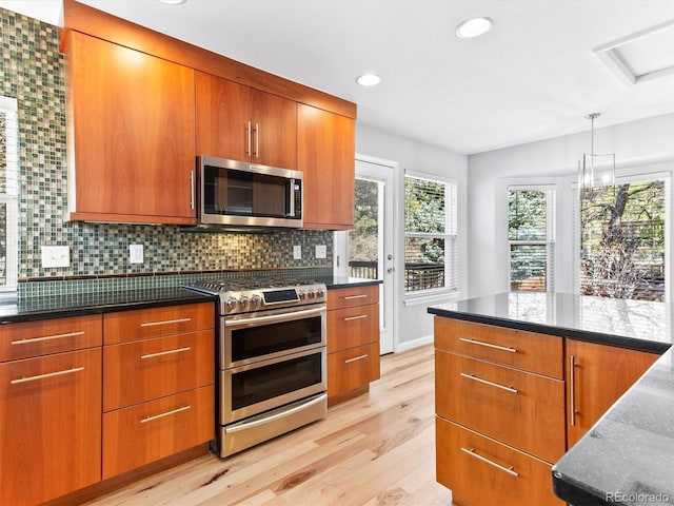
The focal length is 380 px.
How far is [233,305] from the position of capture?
2121 millimetres

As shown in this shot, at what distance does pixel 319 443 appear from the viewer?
2.31m

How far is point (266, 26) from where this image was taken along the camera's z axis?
208 centimetres

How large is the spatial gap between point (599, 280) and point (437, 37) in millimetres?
3428

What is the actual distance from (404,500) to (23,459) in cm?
168

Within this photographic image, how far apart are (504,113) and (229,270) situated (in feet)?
9.14

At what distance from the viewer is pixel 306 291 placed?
2.48 m

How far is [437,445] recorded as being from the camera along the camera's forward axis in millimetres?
1748

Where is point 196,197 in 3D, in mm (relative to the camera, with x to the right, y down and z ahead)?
(-855, -336, 2285)

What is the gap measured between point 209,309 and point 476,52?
7.32 ft

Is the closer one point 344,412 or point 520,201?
point 344,412

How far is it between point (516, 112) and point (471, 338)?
8.63 feet

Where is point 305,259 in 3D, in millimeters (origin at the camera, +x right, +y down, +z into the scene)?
(-271, 60, 3283)

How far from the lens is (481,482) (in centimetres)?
159

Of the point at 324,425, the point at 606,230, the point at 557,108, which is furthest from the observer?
the point at 606,230

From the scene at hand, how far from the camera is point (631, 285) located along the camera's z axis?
12.8 ft

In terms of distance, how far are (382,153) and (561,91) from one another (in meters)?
1.63

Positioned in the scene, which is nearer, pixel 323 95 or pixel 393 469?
pixel 393 469

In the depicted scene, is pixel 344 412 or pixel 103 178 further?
pixel 344 412

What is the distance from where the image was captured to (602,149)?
3850mm

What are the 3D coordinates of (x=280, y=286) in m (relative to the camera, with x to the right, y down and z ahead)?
(-0.36, 0.21, 2.40)

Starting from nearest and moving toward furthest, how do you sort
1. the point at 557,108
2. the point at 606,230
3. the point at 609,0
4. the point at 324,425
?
the point at 609,0 → the point at 324,425 → the point at 557,108 → the point at 606,230

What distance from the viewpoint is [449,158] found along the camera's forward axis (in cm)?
475
